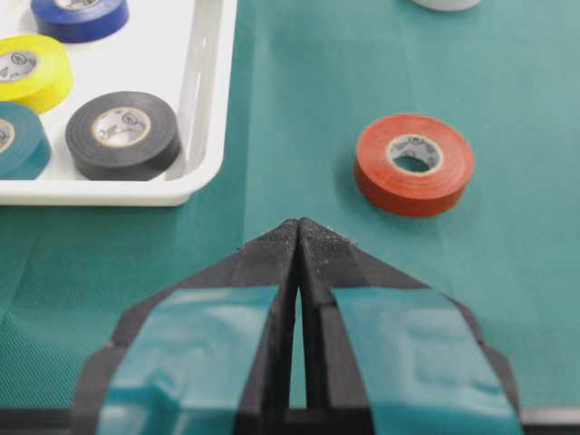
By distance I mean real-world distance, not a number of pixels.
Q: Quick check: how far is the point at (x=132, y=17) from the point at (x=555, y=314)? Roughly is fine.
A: 0.38 m.
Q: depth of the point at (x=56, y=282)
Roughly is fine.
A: 0.31 m.
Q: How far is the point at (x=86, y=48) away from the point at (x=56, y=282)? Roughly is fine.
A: 0.22 m.
